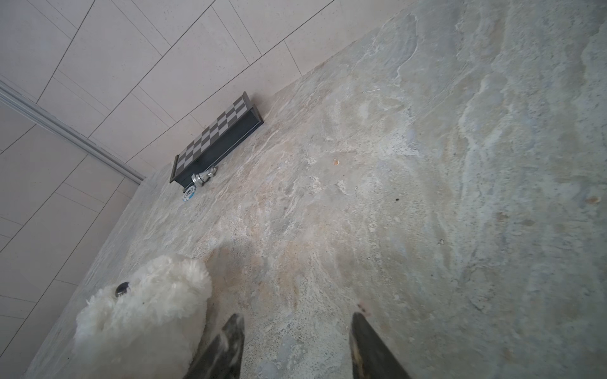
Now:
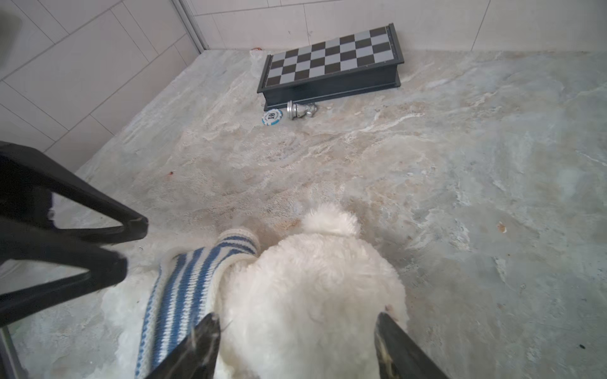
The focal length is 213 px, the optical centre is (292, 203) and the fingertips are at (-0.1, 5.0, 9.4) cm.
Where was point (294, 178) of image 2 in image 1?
[208, 222]
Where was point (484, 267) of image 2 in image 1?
[332, 193]
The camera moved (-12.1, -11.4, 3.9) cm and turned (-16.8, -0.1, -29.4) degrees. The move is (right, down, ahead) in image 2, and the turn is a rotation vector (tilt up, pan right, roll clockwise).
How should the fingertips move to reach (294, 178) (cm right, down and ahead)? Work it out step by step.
Match in image 1: (208, 222)
Lens distortion: small
Corrected for the turn = (208, 222) rotated by (16.8, 0.1, 29.4) degrees = (222, 115)
Shift in x = 222 − 294 = -72 px
Pixels from centre = 222 − 292 = -70 px
Depth = (focal length × move right − pixels from centre × move ahead) ÷ shift = (213 × (-12.1) − (-70) × 3.9) ÷ (-72) = (-2577.3 − (-273)) ÷ (-72) = -2304.3 ÷ (-72) = 32.0 cm
Right of the camera ≈ 0.3 cm
Down from the camera ≈ -3.5 cm
Offset = (right, down, depth) − fingertips = (0.3, -3.5, 32.0) − (-0.1, 5.0, 9.4) = (0.4, -8.5, 22.6) cm
If I closed now, would that point be between the fingertips? no
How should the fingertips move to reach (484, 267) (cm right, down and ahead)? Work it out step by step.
Match in image 1: (332, 193)
Lens distortion: small
Corrected for the turn = (332, 193) rotated by (16.8, 0.1, 29.4) degrees = (350, 153)
Shift in x = 350 − 484 = -134 px
Pixels from centre = 350 − 292 = 58 px
Depth = (focal length × move right − pixels from centre × move ahead) ÷ shift = (213 × (-12.1) − 58 × 3.9) ÷ (-134) = (-2577.3 − 226.2) ÷ (-134) = -2803.5 ÷ (-134) = 20.9 cm
Right of the camera ≈ 18.9 cm
Down from the camera ≈ 5.9 cm
Offset = (right, down, depth) − fingertips = (18.9, 5.9, 20.9) − (-0.1, 5.0, 9.4) = (19.0, 0.9, 11.5) cm
If I closed now, would that point be between the fingertips? no
